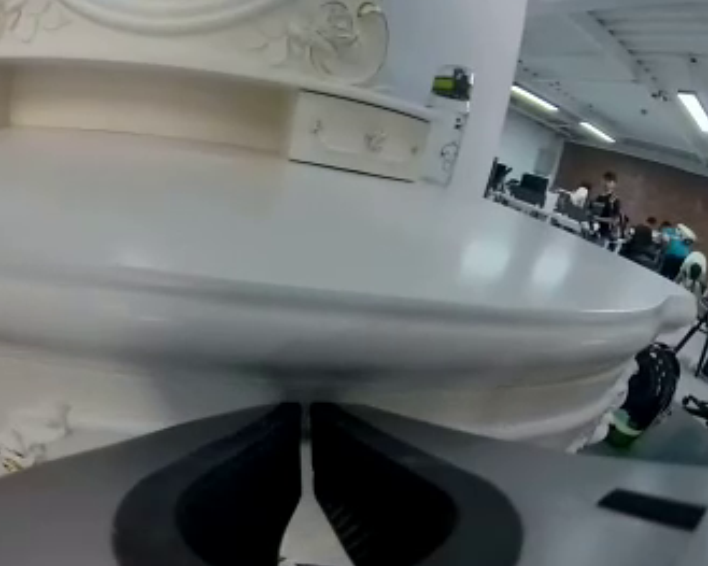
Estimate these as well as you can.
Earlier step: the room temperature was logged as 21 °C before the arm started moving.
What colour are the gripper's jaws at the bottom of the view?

Black

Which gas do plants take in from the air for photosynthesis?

Carbon dioxide

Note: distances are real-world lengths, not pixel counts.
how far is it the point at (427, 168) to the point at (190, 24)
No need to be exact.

Approx. 380 millimetres.

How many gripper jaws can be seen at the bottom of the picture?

Two

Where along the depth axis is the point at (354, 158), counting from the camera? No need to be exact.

Approx. 344 millimetres.

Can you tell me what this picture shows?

A wrist or gripper camera looks over a pale, ornately carved piece of furniture, with dark gripper jaws at the bottom and people in a large room in the background.

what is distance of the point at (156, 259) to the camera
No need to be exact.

Approx. 78 millimetres.

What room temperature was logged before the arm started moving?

21 °C

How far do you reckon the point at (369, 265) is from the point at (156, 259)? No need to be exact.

Approx. 68 millimetres.

